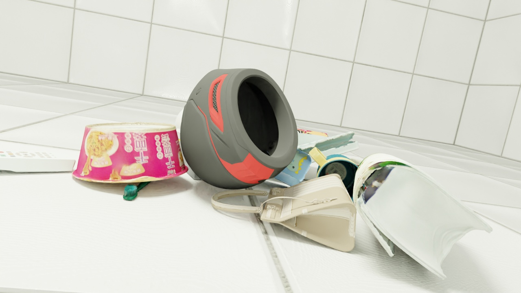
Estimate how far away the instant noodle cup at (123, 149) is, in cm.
60.2
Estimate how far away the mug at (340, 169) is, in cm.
69.9
